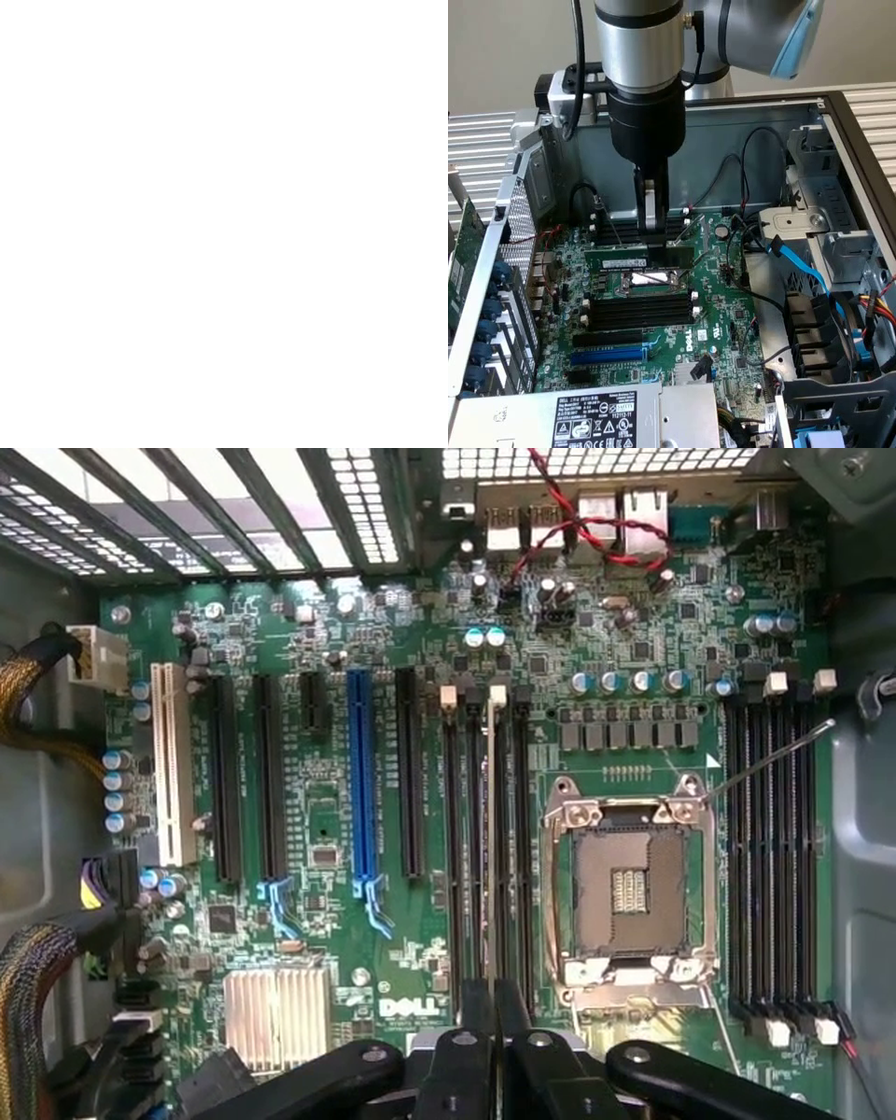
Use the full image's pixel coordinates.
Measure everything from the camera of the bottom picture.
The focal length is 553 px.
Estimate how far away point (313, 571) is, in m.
0.237
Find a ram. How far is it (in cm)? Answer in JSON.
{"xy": [492, 867], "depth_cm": 24.4}
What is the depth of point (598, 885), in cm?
24.4
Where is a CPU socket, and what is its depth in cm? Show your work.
Pixel: (631, 883)
Opposite edges: (628, 798), (631, 999)
Apparent span = √((631 - 628)² + (999 - 798)²) = 201 px
Actual span ≈ 8.7 cm
Depth = focal length · actual span / apparent span = 553 · 8.7 / 201 = 23.9 cm
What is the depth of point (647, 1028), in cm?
24.8
